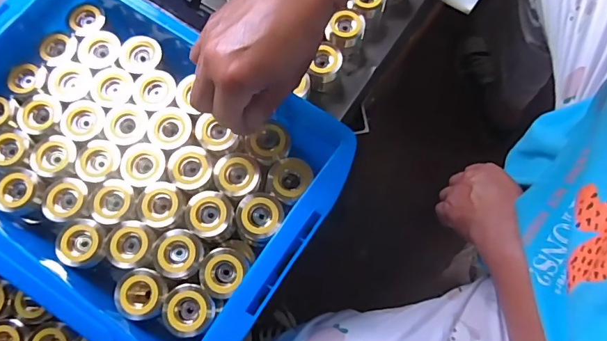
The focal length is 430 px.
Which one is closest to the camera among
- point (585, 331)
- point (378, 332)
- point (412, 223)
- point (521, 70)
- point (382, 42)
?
point (585, 331)

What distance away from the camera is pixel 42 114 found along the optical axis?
1.304 feet

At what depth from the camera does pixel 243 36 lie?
290 millimetres

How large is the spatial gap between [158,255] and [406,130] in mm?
637

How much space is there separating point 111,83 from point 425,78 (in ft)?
2.183

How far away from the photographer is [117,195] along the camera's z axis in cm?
37.6

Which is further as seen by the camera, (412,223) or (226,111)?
(412,223)

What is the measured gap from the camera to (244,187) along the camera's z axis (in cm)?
37.4

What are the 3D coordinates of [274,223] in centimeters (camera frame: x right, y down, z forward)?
(-2.4, 4.4, 35.8)

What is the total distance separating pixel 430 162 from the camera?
2.853 ft

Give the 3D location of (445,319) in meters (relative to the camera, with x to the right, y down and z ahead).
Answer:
(0.129, 0.136, 0.393)

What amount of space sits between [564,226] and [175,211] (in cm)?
32.7

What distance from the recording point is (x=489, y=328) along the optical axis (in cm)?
38.0

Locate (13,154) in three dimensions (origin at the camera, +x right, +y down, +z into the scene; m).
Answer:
(-0.268, -0.015, 0.387)

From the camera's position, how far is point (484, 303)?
1.363ft

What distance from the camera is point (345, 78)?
0.467 metres

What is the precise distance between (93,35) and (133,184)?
0.160 metres

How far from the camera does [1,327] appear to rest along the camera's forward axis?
36.7cm

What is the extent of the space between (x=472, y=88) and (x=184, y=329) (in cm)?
75.0

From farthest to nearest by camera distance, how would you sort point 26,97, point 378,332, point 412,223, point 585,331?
point 412,223 → point 26,97 → point 378,332 → point 585,331

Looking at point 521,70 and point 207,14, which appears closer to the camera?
point 207,14

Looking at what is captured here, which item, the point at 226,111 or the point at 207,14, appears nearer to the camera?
the point at 226,111

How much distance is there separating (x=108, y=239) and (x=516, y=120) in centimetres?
74.0
